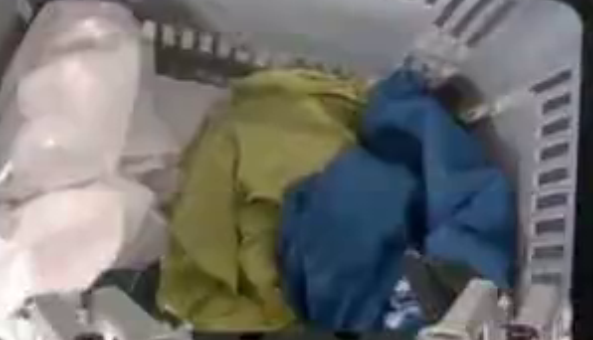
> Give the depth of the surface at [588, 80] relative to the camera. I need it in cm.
38.1 cm.
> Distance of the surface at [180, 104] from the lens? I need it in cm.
47.5 cm.
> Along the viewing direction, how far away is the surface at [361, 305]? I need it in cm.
40.0 cm.
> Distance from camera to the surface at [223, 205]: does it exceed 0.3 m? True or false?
True.
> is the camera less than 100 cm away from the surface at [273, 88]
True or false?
True.
